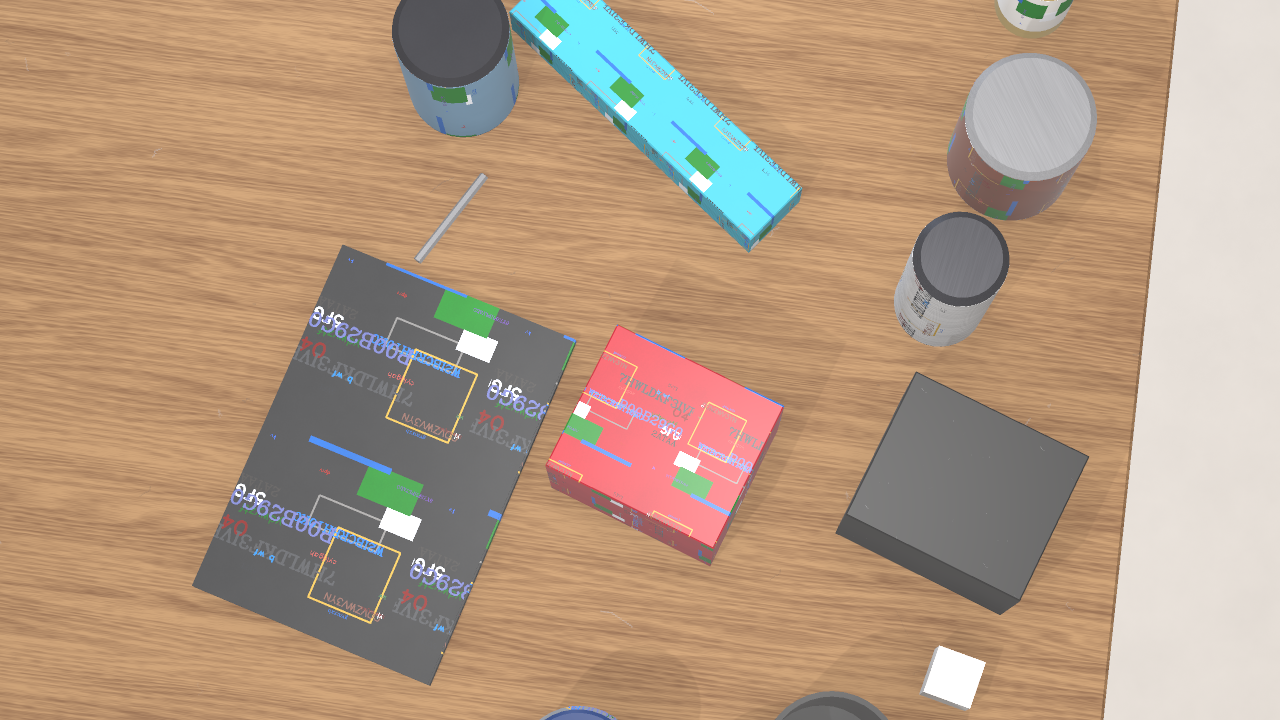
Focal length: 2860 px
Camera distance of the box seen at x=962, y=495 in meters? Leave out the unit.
1.58
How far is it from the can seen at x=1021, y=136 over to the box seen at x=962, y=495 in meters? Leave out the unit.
0.20
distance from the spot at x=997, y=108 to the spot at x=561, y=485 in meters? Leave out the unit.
0.33
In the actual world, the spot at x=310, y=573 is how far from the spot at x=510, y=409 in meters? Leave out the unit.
0.15
